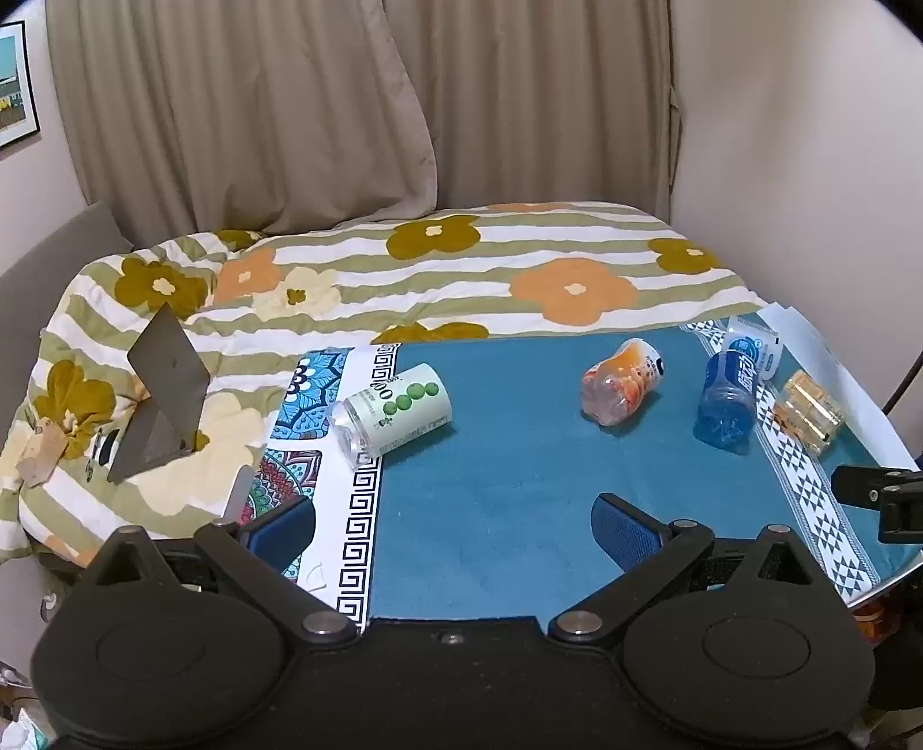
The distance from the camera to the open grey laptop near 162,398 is 61.0 centimetres.
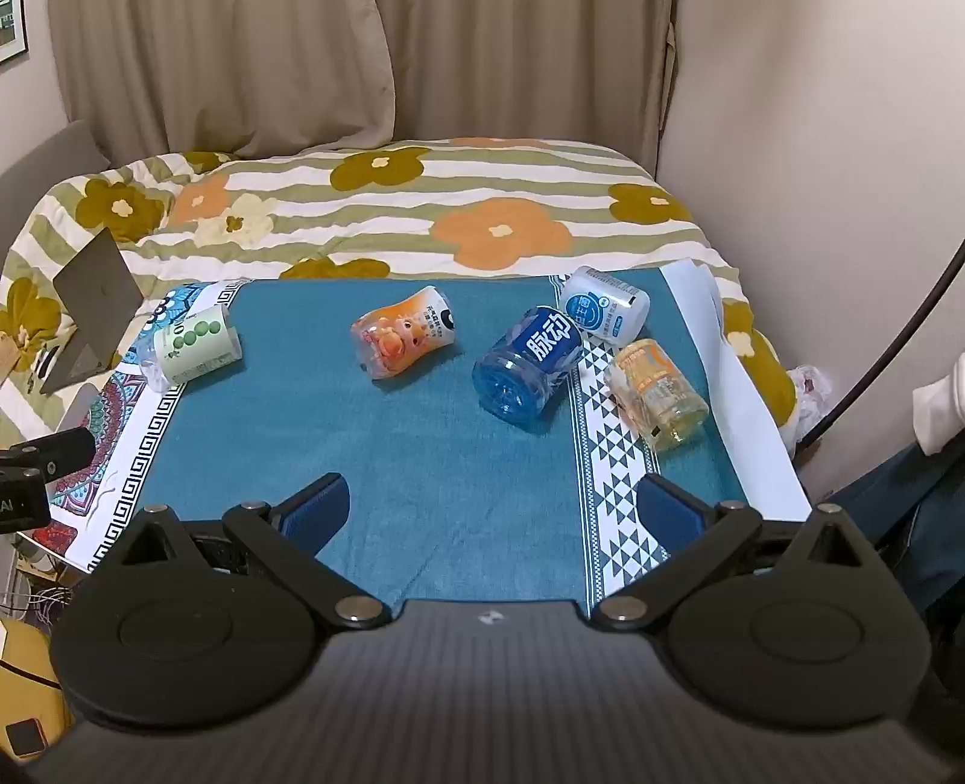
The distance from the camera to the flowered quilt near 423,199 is 99.7 centimetres.
